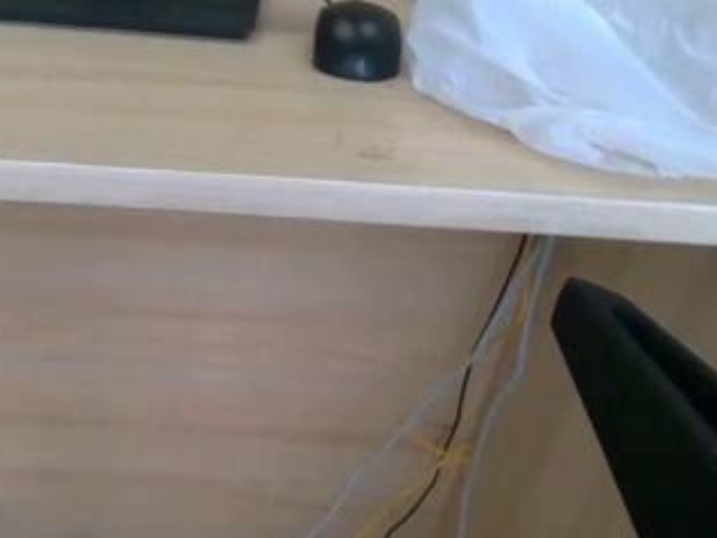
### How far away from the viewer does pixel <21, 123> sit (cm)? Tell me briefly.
Pixel <21, 123> sits 34.0 centimetres from the camera.

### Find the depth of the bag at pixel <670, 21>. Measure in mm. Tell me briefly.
In this image, the depth of the bag at pixel <670, 21> is roughly 354 millimetres.

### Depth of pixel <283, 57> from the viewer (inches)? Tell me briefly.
In camera coordinates, pixel <283, 57> has a depth of 18.0 inches.

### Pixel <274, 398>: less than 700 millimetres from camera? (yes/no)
No.

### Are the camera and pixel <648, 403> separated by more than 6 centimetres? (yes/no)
Yes.

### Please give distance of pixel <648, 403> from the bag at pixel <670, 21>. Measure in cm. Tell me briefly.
The distance from pixel <648, 403> to the bag at pixel <670, 21> is 28.6 centimetres.

